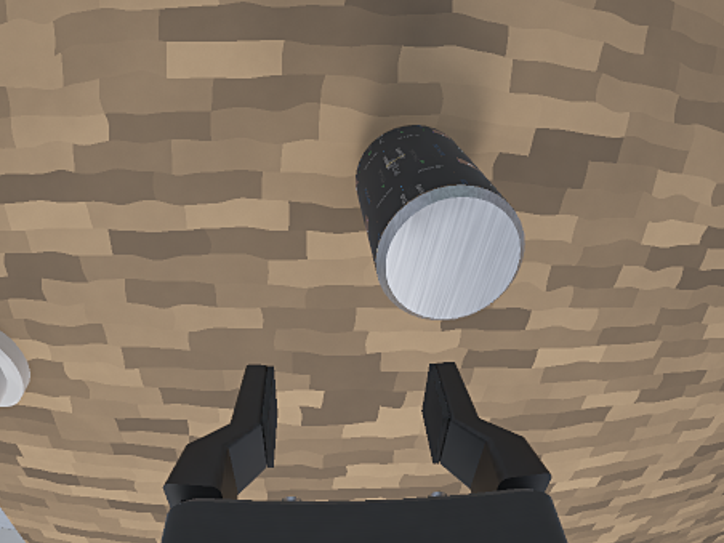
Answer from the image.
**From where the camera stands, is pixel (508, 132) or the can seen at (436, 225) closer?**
The can seen at (436, 225).

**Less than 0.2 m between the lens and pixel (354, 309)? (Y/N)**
N.

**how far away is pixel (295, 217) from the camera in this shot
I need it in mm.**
337 mm.

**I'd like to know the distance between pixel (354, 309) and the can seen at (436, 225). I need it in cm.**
16.7 cm.

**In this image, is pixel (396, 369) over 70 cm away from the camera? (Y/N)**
N.

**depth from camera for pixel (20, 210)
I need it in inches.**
12.1 in.

